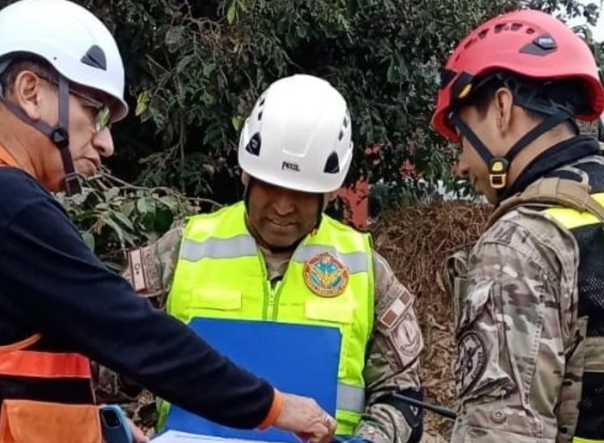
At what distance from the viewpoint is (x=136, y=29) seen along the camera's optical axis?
6753 mm

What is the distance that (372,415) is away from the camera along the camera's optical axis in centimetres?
292

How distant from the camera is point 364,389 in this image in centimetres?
297

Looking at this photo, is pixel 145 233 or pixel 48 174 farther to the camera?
pixel 145 233

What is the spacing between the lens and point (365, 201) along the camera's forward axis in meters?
8.73

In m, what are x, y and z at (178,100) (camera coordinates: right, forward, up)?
(-0.72, 6.55, 0.70)

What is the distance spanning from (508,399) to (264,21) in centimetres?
512

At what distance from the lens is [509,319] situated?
2130 millimetres

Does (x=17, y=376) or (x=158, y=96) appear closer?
(x=17, y=376)

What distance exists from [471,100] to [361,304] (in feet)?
2.44

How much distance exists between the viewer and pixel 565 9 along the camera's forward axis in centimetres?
797

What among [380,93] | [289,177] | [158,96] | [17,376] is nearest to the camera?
[17,376]

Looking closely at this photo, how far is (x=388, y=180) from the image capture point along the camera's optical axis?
8.57 metres

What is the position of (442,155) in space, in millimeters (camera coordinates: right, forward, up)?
(1059, 8417, 491)

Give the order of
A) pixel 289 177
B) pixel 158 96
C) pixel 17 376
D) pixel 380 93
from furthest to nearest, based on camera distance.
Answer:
pixel 380 93, pixel 158 96, pixel 289 177, pixel 17 376

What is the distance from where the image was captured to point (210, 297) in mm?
2895

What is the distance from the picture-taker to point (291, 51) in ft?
24.8

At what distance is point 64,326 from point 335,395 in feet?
3.08

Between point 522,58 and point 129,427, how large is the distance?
3.95ft

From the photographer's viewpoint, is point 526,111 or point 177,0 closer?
point 526,111

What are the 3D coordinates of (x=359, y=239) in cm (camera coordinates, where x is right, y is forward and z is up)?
(16, 305, -5)

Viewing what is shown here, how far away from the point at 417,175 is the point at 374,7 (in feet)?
4.45

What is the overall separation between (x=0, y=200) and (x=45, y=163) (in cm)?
22
